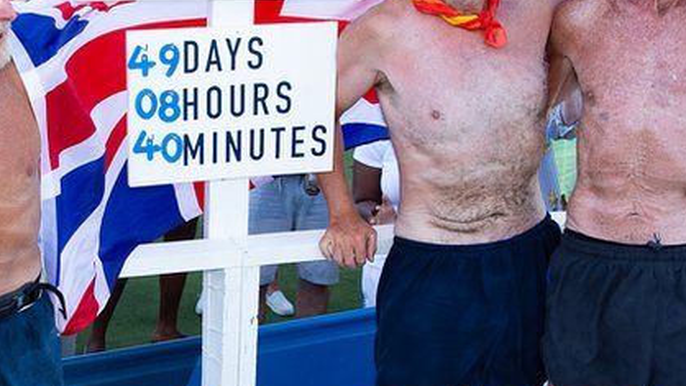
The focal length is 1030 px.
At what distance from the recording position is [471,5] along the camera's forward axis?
113 inches

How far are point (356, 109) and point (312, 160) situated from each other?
35.4 inches

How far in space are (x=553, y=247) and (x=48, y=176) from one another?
1.48 m

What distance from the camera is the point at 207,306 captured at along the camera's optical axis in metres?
2.83

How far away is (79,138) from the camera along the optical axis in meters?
3.02

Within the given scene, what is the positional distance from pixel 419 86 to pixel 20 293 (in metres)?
1.20

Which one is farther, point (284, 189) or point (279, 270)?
point (279, 270)

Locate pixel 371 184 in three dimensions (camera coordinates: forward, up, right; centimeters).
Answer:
(532, 4, 14)

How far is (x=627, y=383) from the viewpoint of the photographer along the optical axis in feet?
9.51

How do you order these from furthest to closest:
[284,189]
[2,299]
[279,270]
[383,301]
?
[279,270] → [284,189] → [383,301] → [2,299]

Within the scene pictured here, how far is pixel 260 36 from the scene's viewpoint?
106 inches

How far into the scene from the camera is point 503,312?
2.95m

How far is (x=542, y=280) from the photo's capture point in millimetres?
3020

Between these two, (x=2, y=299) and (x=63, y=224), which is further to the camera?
(x=63, y=224)

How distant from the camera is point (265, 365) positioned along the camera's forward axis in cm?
344

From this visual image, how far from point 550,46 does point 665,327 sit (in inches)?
31.5

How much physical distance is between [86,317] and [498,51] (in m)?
1.40

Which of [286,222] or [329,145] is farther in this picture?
[286,222]

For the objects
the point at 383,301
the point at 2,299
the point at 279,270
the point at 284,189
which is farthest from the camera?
the point at 279,270

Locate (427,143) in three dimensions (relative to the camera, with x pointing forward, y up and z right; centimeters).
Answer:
(287, 14, 22)

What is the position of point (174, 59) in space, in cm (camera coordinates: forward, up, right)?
(259, 34, -43)

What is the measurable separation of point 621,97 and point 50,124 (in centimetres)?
158

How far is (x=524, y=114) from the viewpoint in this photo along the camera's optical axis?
2885 millimetres
